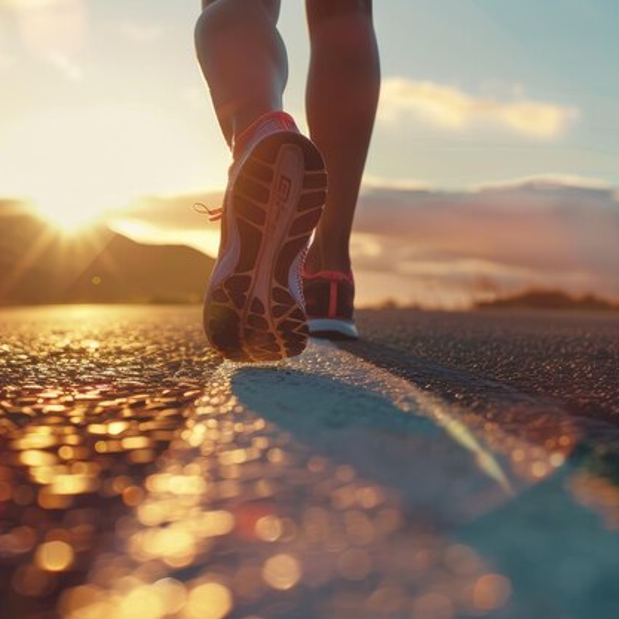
From where this photo was taken, how far away is the running shoe located at (266,242)?
a: 6.75 m
b: 1.47 m
c: 3.15 m
b
